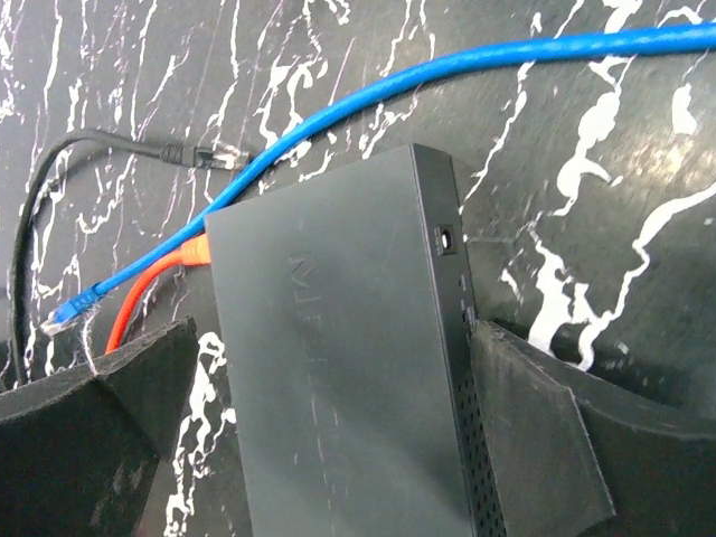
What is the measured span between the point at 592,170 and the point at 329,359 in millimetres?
99

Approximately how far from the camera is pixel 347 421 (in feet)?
0.526

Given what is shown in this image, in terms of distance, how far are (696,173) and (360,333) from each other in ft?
0.330

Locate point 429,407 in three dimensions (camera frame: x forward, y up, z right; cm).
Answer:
(14.2, -4.1, 2.1)

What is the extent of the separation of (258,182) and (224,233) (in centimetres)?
3.7

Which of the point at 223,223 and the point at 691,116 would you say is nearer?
the point at 691,116

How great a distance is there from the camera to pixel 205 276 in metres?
0.241

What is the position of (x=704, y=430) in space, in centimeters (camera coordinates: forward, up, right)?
(6.4, -2.2, 4.6)

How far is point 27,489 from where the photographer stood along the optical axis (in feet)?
0.233

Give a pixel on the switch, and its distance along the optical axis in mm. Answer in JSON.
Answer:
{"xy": [350, 369], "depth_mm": 158}

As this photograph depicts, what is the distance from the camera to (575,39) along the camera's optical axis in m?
0.132

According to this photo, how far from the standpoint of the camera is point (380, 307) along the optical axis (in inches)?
5.87

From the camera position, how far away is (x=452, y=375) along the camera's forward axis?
0.139 meters

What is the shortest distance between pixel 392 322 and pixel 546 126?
0.241 feet

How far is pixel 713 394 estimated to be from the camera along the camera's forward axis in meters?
0.122

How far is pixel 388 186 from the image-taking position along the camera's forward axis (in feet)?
0.473

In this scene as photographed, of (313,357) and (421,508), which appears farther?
(313,357)

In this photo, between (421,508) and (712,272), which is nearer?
(712,272)
